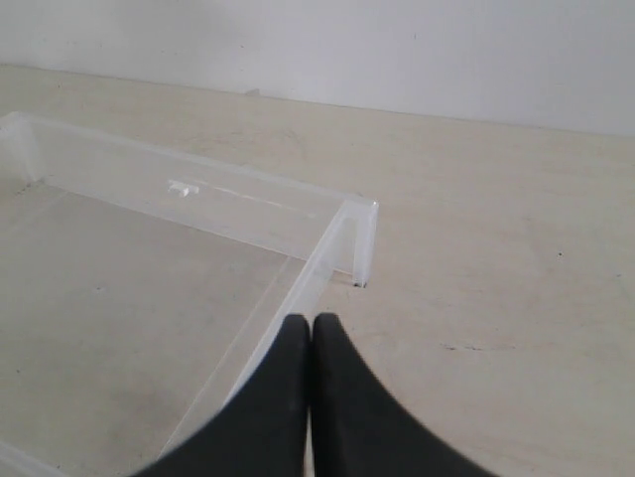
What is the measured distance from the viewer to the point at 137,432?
28.2 cm

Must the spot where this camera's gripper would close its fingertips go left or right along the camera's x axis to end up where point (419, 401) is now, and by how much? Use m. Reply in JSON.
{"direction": "right", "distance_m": 0.065}

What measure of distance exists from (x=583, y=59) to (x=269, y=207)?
0.427 m

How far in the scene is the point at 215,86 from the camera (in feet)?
2.284

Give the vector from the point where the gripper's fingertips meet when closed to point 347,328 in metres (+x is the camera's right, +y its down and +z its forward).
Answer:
(0.024, 0.048, 0.229)

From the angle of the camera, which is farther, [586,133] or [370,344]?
[586,133]

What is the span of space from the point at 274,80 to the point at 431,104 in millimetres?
213

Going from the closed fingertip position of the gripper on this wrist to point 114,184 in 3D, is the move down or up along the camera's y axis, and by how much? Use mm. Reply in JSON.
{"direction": "up", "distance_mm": 61}

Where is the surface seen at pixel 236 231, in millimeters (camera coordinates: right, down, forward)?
(-69, 12, 426)

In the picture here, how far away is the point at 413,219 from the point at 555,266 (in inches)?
4.92

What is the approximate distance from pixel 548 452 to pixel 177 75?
24.70 inches

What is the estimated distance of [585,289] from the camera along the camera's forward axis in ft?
1.281

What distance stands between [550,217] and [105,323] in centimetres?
39.9

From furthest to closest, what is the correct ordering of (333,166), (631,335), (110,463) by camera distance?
(333,166)
(631,335)
(110,463)

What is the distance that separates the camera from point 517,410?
0.302 m

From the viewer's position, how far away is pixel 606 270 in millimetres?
411

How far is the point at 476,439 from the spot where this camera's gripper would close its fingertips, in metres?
0.214

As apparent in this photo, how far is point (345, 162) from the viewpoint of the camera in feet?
1.785

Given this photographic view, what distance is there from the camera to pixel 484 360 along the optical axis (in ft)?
1.086

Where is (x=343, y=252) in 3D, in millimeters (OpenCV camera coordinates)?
(22, 28, 382)

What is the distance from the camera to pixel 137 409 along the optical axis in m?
0.293

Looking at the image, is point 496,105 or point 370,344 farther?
point 496,105

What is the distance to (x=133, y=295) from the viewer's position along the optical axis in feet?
1.206

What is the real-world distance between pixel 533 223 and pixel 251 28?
418 millimetres

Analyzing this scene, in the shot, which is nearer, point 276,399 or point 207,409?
point 276,399

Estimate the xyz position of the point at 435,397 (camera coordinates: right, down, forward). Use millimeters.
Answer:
(75, 112, 307)

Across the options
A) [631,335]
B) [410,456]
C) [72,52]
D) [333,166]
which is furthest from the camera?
[72,52]
